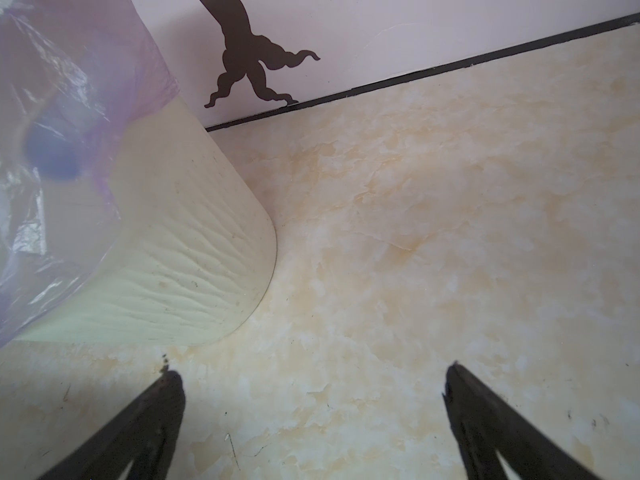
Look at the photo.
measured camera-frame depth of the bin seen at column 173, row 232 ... 20.5 centimeters.
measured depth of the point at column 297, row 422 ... 29.0 centimeters.
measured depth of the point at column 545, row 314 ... 26.0 centimeters.
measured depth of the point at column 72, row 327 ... 19.4 centimeters.
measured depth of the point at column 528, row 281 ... 27.4 centimeters.
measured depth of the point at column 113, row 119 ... 13.8 centimeters.
